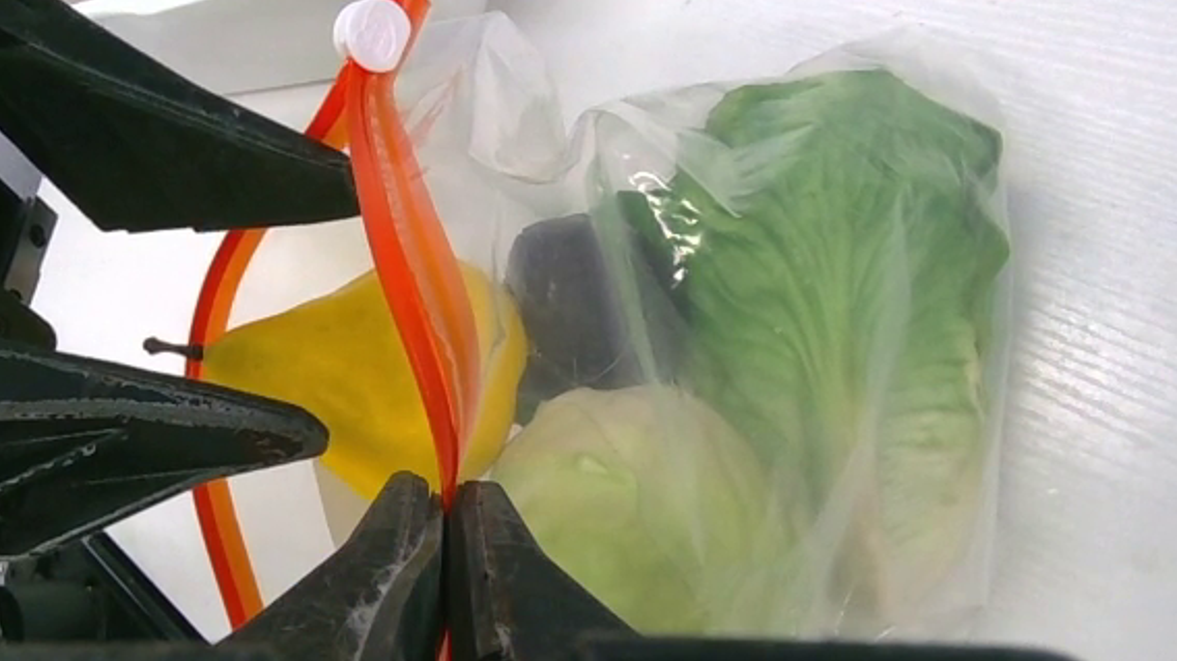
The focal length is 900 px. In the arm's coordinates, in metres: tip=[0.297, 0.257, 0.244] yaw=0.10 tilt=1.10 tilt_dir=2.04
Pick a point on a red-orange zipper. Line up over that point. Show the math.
Red-orange zipper: at (409, 260)
Spot straight below the gripper: (645, 488)
Offset right in the image ≈ -0.001 m
Offset up in the image ≈ 0.037 m
Image right, in the arm's axes = (cos(yaw), sin(yaw)) = (cos(0.10), sin(0.10)) = (0.995, 0.100)
Image up, in the arm's axes = (-sin(yaw), cos(yaw)) = (-0.100, 0.995)
Move = offset right × image right + offset up × image up = -0.001 × (0.995, 0.100) + 0.037 × (-0.100, 0.995) = (-0.005, 0.037) m
Target = tip + move = (0.297, 0.257) + (-0.005, 0.037) = (0.292, 0.294) m
Length of the move = √((-0.005)² + 0.037²) = 0.037 m
Lined up to begin with (within 0.02 m)? 0.037 ≥ 0.02, so no
